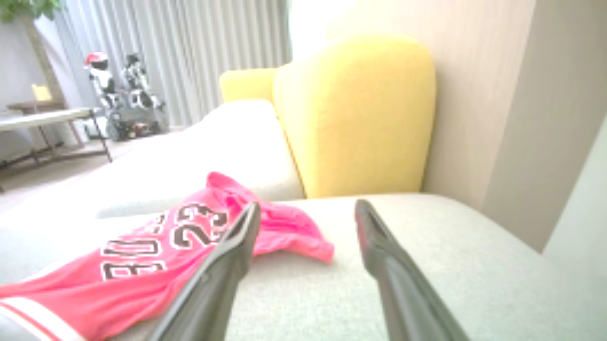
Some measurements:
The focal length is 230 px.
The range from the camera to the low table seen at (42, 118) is 150 cm.
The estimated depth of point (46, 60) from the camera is 242 cm.
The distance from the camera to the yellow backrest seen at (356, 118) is 52 cm.
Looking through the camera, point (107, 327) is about 21 cm away.
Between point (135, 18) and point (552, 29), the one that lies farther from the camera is point (135, 18).
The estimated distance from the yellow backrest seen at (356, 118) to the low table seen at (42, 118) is 217 cm.
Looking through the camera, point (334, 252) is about 31 cm away.
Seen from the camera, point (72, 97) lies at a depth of 290 cm.
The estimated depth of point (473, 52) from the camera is 45 cm.
